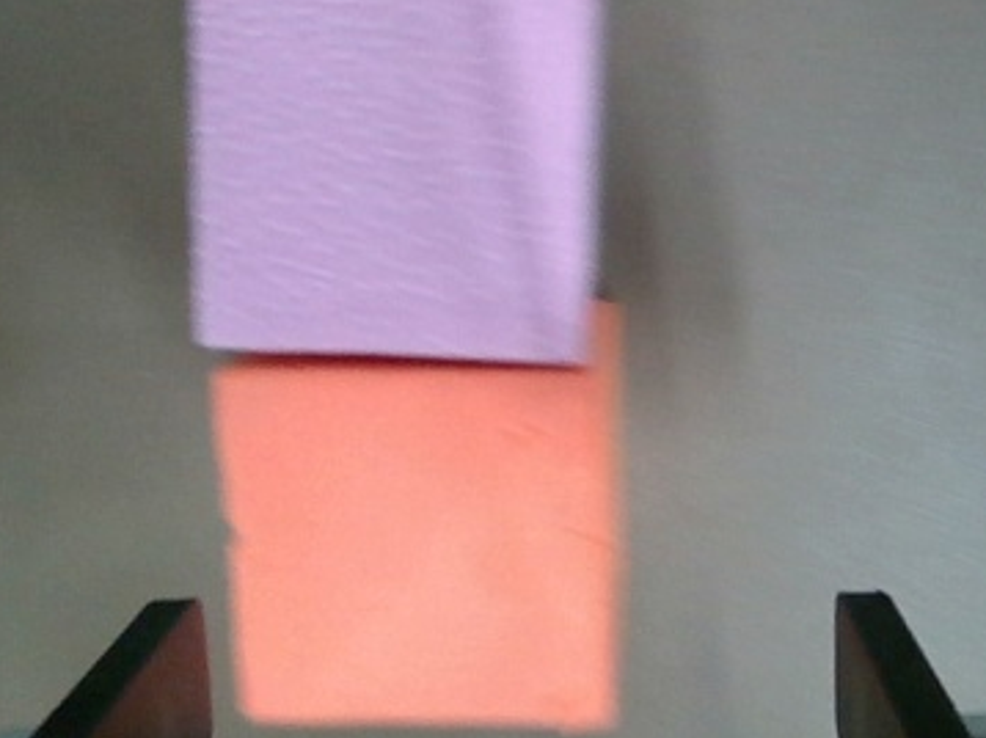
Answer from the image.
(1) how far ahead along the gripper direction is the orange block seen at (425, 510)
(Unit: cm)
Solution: About 0.8 cm.
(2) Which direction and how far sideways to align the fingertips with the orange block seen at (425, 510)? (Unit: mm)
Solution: 16 mm to the left.
